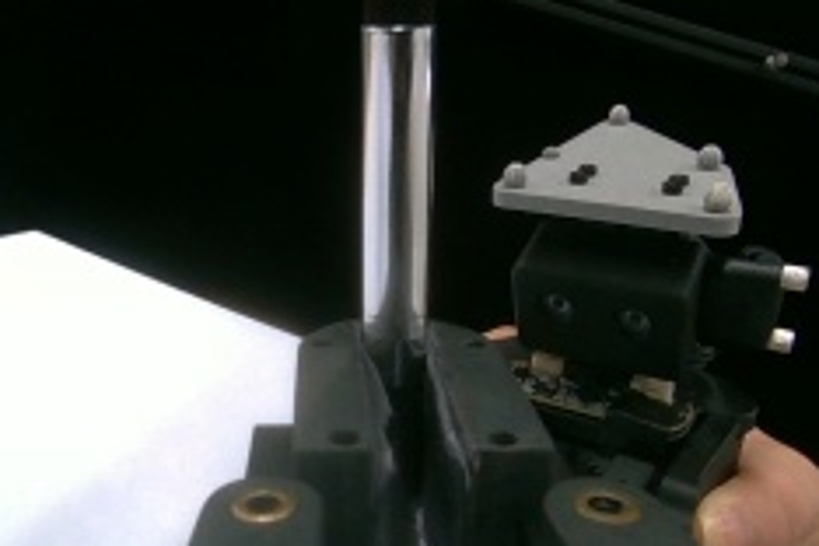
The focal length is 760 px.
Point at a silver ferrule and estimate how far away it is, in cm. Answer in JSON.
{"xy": [397, 47], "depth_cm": 8.4}
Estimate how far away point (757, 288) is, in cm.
17.5
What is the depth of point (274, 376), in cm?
45.6
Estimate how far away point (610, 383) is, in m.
0.196
